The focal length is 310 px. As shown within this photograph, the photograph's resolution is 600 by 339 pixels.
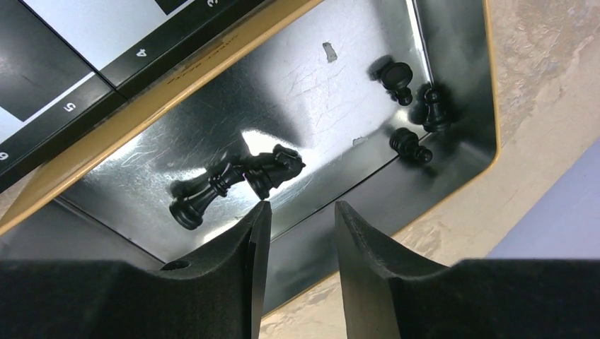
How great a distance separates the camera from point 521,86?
0.205m

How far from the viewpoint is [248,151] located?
0.160 meters

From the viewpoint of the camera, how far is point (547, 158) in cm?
26.2

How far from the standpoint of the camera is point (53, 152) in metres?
0.118

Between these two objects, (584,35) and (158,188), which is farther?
(584,35)

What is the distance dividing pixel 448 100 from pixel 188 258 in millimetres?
156

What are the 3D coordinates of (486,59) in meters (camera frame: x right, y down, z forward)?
(0.072, -0.046, 0.121)

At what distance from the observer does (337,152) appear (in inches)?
7.07

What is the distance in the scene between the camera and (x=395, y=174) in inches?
7.42

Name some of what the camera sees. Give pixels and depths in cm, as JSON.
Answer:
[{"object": "gold-rimmed metal tin", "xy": [297, 63], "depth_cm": 14.4}, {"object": "knight", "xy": [274, 169], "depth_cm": 16.4}]

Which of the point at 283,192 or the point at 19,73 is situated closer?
the point at 19,73

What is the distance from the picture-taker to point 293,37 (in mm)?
136

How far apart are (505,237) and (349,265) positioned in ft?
0.954

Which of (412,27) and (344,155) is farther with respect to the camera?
(344,155)

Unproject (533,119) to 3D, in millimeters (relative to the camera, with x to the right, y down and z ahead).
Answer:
(170, -42, 227)

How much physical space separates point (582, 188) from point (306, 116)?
32.6cm

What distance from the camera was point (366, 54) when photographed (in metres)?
0.152

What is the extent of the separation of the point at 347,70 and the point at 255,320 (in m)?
0.119
